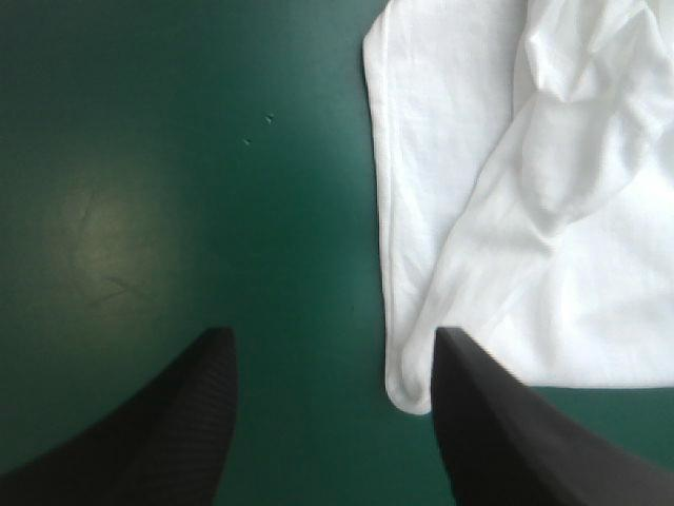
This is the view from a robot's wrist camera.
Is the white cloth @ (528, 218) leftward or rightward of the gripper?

right

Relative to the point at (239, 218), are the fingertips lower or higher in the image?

lower

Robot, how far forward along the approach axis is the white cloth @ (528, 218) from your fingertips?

92 millimeters

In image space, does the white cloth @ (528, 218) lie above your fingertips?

yes

